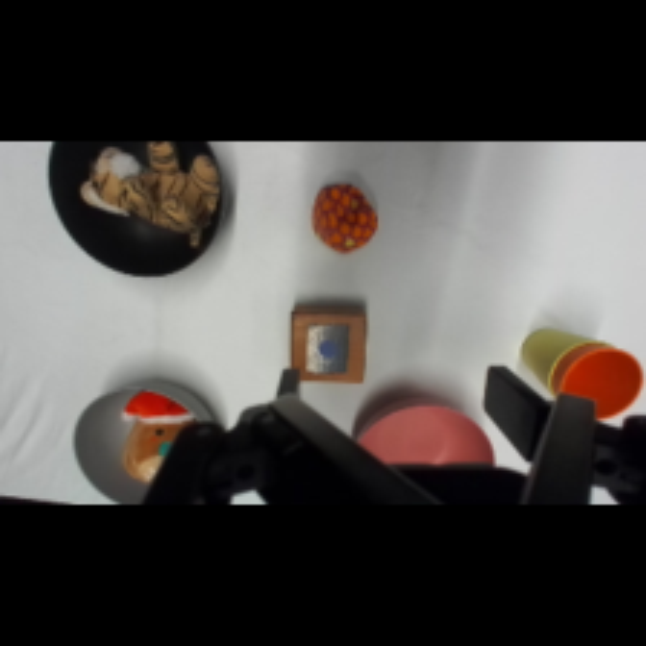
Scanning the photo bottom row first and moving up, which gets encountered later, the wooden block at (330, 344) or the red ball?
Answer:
the red ball
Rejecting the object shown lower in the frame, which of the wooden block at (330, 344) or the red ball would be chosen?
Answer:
the red ball
